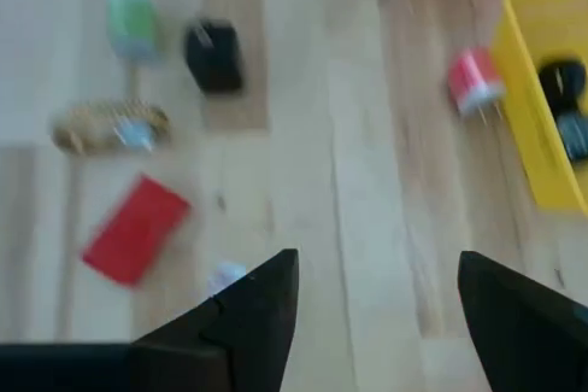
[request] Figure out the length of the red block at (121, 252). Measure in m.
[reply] 0.061 meters
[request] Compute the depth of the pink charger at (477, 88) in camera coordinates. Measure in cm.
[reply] 26.3 centimeters
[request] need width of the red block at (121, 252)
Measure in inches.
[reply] 1.4 inches
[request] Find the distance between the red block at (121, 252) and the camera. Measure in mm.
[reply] 231 millimeters
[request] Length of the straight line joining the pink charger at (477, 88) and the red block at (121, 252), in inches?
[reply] 9.7 inches
